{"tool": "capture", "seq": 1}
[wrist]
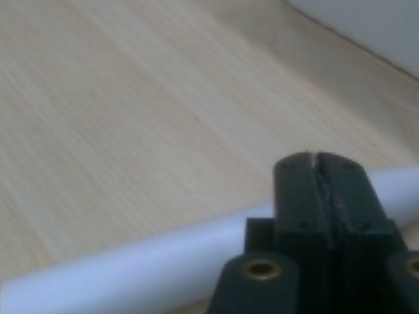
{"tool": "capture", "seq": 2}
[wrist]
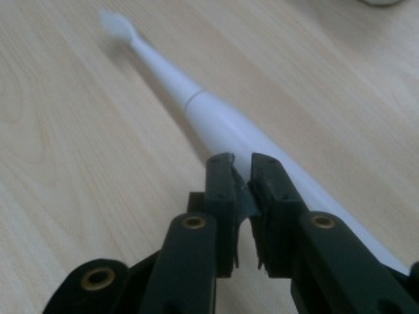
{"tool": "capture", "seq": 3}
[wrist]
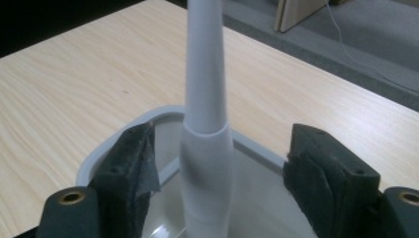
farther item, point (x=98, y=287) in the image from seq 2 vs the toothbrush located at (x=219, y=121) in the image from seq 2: The toothbrush located at (x=219, y=121) in the image from seq 2
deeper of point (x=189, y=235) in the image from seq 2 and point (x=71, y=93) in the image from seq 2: Point (x=71, y=93) in the image from seq 2
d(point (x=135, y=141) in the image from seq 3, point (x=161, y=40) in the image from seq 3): 364 mm
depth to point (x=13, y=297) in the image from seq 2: 118 mm
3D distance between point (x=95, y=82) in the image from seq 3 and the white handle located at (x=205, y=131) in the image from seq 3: 294 mm
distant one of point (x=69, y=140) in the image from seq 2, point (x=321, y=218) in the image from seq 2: Point (x=69, y=140) in the image from seq 2
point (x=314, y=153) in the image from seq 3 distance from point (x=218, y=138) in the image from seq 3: 35 mm
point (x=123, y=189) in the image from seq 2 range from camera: 137 mm
